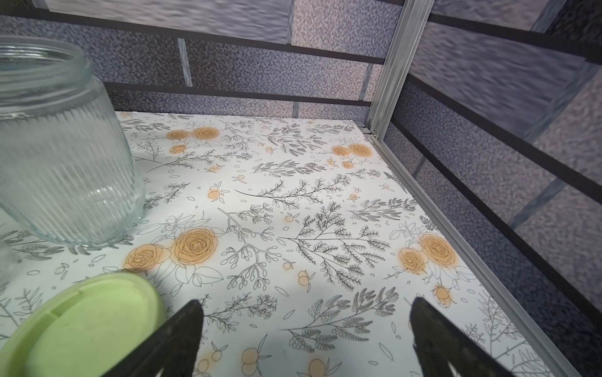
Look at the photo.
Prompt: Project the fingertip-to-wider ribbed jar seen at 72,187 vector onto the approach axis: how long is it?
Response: 6.4 cm

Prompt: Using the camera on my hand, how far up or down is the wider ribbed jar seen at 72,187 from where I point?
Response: up: 2.6 cm

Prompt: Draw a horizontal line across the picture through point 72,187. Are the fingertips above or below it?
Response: below

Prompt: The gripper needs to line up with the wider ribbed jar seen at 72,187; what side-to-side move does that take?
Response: left: 15.7 cm

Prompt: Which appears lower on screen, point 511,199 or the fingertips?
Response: the fingertips

